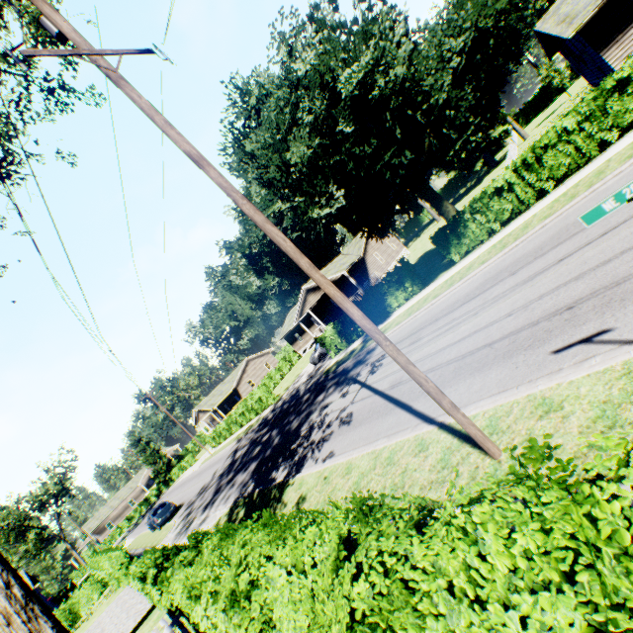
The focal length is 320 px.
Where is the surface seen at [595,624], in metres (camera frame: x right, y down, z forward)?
(1.25, 1.37, 1.41)

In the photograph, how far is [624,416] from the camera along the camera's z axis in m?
3.98

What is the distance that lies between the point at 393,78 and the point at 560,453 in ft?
42.5

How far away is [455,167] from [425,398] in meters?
44.1

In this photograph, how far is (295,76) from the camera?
52469 millimetres

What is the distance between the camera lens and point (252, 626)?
11.0 ft

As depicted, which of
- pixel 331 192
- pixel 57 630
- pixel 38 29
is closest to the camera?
pixel 57 630

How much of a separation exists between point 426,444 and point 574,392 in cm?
294

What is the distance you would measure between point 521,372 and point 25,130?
20.1 meters

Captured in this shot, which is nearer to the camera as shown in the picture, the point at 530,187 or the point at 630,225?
the point at 630,225

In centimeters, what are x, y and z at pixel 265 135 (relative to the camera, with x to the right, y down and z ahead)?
(-225, -798, 1399)

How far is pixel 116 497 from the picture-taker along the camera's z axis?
6994 cm

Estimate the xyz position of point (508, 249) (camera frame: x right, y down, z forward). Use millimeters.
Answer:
(7631, -2648, 12555)

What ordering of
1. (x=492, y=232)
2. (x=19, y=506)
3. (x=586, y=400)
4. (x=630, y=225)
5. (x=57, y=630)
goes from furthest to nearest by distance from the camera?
1. (x=19, y=506)
2. (x=492, y=232)
3. (x=630, y=225)
4. (x=57, y=630)
5. (x=586, y=400)

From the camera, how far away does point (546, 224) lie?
11.6 m

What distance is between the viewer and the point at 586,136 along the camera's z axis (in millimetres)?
12797

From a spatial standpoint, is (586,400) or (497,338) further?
(497,338)

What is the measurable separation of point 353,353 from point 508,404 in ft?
48.1

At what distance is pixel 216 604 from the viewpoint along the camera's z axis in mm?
4367

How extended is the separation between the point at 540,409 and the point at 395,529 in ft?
11.8

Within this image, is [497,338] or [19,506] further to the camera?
[19,506]

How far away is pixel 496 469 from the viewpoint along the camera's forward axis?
4.88m

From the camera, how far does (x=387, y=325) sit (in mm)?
18875
